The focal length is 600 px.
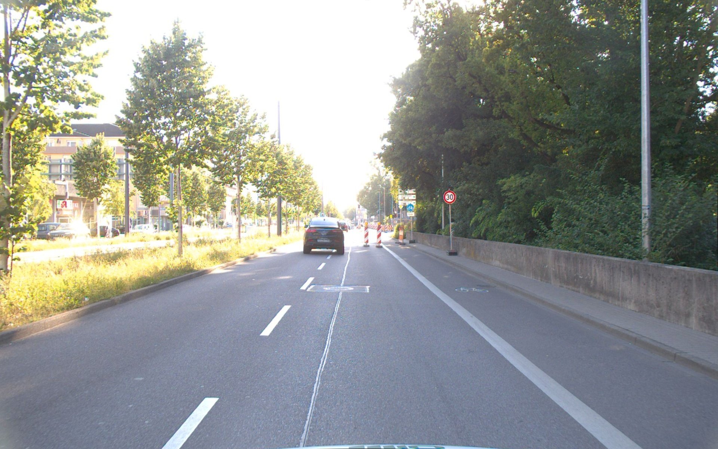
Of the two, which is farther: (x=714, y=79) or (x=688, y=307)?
(x=714, y=79)

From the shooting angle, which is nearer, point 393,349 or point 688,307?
point 393,349

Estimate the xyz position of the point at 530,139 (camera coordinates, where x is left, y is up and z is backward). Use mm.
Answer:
(-5908, 2774, -21586)

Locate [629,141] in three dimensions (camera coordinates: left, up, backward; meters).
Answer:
(-5.97, 1.70, -13.60)

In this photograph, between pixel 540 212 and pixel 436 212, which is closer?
pixel 540 212

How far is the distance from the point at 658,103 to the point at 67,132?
12.0 metres

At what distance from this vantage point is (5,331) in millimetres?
7565

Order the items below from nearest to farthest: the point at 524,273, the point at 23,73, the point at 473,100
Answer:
the point at 23,73 → the point at 524,273 → the point at 473,100

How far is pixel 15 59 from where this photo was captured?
32.4ft

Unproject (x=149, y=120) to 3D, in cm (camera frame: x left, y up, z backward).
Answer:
(696, 309, -1953)

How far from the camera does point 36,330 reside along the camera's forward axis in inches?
316

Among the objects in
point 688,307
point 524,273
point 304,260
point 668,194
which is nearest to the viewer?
point 688,307

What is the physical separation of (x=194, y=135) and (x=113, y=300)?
9648 millimetres

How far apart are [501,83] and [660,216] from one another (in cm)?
1158

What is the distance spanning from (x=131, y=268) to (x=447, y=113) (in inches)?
834

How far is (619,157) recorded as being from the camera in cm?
1554

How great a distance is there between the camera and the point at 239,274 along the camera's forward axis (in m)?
17.3

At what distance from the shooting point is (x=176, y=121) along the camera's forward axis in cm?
1893

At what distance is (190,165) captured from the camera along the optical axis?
19.4 meters

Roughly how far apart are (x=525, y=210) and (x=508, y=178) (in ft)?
11.8

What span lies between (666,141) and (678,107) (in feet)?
2.34

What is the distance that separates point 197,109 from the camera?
19117mm

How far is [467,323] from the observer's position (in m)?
9.57
